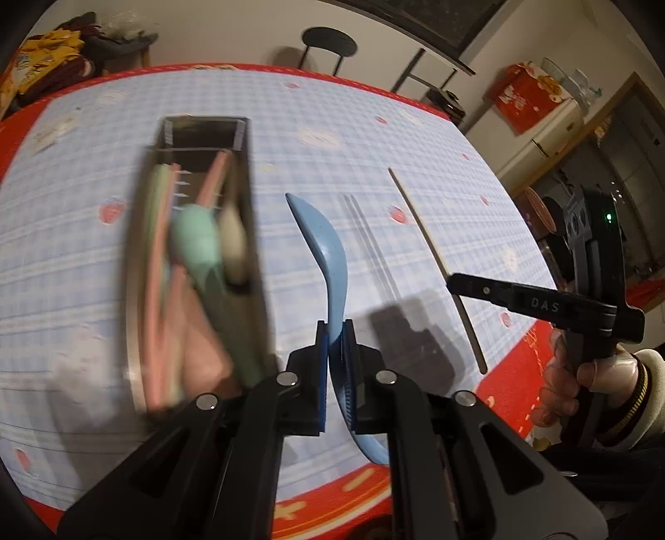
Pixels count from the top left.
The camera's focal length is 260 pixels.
<question>How far is the point at x=189, y=350 from me, looking through this camera?
1. 14.2 cm 2. 7.2 cm</question>
<answer>1. 14.2 cm</answer>
<question>What depth would a depth sensor at the camera report for the point at x=530, y=198?
1. 125.0 cm 2. 88.3 cm</question>
<answer>2. 88.3 cm</answer>
<question>I'd like the distance from the camera to the point at x=503, y=349.
1. 3.8 cm 2. 14.8 cm 3. 28.9 cm 4. 7.5 cm</question>
<answer>3. 28.9 cm</answer>
<question>Please compute the straight-line distance between the point at x=328, y=416 and the blue spoon at x=328, y=258.
1. 28.0 cm 2. 13.5 cm</question>
<answer>2. 13.5 cm</answer>
<question>Say whether the blue spoon at x=328, y=258 is located less than 8 cm from the camera that shot this.
1. No 2. Yes</question>
<answer>1. No</answer>
